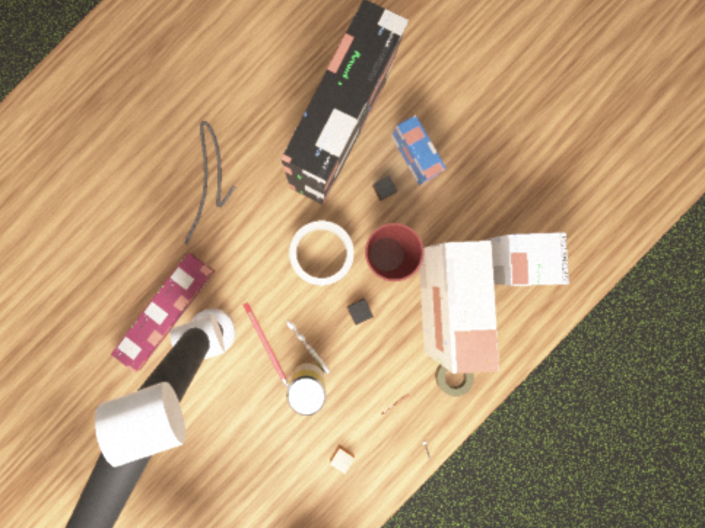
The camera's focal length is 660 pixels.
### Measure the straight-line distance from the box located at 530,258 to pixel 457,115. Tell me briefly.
approx 267 mm

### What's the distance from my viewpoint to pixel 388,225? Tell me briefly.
Somewhere near 920 mm.

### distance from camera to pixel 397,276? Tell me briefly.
Close to 946 mm.

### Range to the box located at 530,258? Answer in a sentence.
I'd say 899 mm.

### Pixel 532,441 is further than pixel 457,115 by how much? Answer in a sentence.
It's 691 mm deeper.

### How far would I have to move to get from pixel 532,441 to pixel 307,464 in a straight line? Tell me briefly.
Approximately 890 mm.

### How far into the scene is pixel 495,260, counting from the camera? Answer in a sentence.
I'd estimate 969 mm.

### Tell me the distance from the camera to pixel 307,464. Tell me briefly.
1006 mm, roughly.

